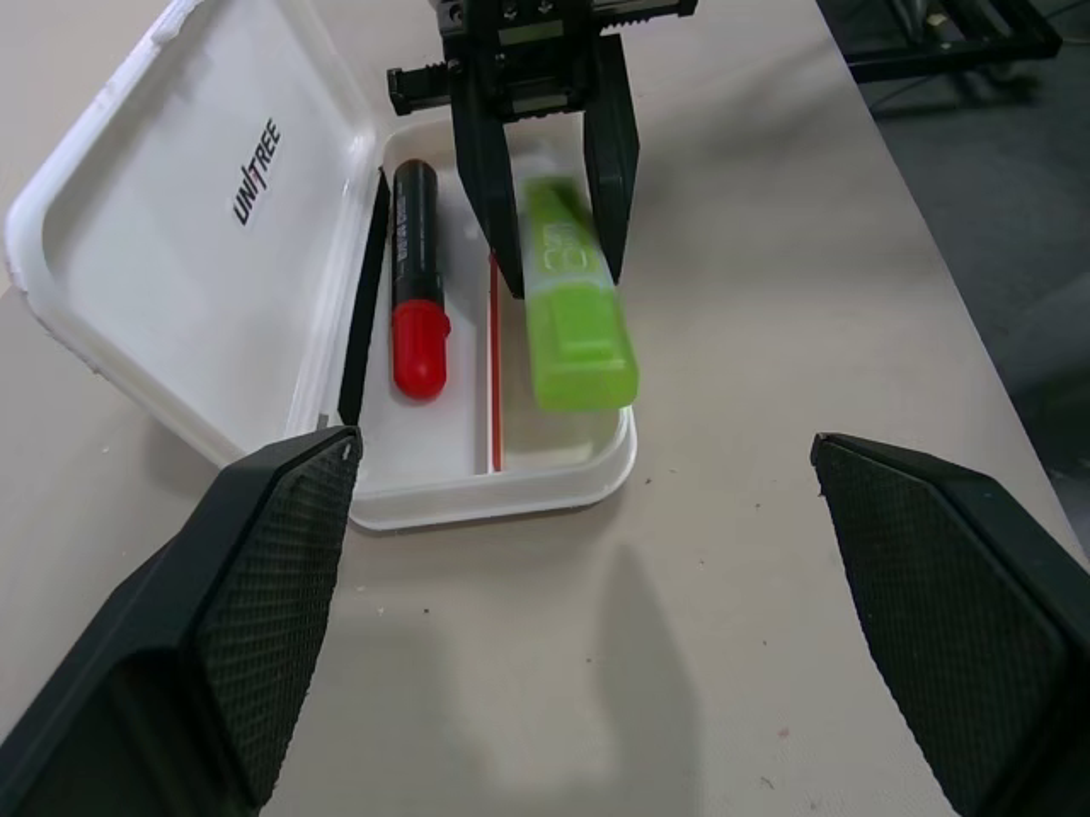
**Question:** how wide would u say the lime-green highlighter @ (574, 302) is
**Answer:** approximately 2.4 cm

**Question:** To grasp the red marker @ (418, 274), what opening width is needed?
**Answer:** approximately 1.6 cm

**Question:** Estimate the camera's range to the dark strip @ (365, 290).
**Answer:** approximately 23.7 cm

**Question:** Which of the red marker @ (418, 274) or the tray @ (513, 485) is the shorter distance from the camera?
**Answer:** the tray

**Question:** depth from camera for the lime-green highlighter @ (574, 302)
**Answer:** approximately 17.7 cm

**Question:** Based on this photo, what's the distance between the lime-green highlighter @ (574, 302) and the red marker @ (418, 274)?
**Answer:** approximately 7.4 cm

